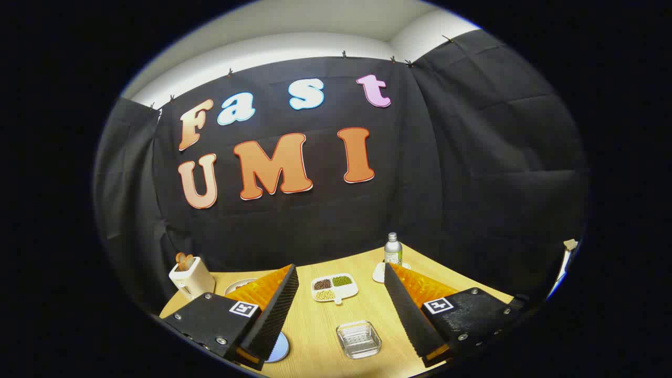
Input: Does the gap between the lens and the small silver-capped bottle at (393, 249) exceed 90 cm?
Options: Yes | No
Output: No
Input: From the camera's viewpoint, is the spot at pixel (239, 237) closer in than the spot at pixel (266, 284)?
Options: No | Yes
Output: No
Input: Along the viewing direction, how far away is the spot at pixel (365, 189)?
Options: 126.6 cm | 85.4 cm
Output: 85.4 cm
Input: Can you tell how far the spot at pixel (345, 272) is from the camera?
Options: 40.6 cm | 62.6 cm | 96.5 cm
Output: 62.6 cm
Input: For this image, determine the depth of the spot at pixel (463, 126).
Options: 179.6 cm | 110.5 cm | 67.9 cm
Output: 67.9 cm
